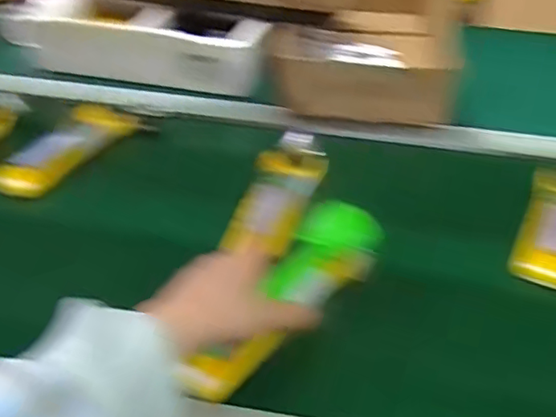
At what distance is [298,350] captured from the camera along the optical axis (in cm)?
52.9

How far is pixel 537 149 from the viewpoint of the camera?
658mm

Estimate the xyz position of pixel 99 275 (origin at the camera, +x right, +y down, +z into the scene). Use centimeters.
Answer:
(-24.7, 9.2, 81.5)

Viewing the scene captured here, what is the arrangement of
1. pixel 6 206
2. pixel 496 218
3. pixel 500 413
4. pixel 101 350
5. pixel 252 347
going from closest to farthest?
pixel 101 350
pixel 252 347
pixel 500 413
pixel 496 218
pixel 6 206

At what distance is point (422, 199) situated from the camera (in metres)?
0.58

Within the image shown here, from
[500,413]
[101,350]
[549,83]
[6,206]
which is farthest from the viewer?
[549,83]

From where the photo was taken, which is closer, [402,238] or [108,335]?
[108,335]

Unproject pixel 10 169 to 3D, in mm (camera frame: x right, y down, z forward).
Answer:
(-269, -39, 597)

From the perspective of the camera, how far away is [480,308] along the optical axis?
0.54 m

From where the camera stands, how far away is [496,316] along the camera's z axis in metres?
0.53

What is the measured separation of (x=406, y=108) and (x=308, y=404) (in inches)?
15.02

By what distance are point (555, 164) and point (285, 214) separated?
320mm

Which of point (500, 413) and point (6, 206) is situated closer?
point (500, 413)

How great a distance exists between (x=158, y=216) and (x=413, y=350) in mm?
461

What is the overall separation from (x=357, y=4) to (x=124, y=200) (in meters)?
0.42

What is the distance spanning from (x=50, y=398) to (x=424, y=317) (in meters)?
0.38

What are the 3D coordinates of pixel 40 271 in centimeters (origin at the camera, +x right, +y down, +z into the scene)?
(-30.0, 8.0, 74.9)

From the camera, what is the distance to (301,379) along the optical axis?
523 mm

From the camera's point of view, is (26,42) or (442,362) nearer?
(442,362)

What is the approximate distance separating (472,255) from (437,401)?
0.14m

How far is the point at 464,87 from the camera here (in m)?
1.10

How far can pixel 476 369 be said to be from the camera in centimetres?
52.6

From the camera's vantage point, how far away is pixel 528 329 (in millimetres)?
525
